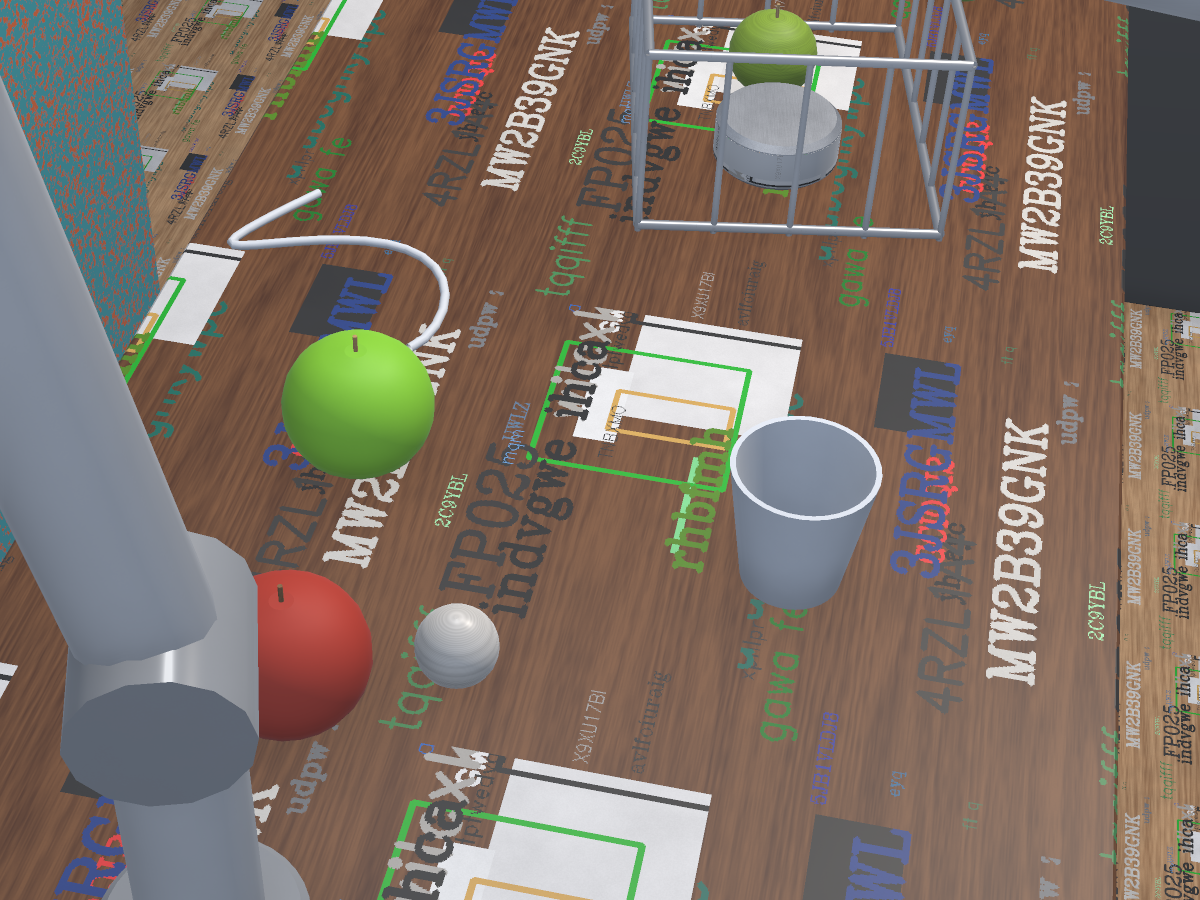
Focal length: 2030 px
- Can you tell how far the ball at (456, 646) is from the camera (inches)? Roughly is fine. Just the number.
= 39
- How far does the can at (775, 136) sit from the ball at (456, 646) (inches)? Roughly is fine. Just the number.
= 19
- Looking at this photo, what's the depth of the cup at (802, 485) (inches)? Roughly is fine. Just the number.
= 43
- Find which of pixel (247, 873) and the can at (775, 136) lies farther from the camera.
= can at (775, 136)
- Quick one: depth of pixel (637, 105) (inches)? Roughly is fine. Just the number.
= 54
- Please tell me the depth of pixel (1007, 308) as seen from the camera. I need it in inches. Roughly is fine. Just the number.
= 50
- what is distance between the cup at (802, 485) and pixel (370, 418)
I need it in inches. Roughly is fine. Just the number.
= 9
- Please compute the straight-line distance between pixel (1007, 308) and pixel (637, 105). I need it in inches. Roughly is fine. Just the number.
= 11
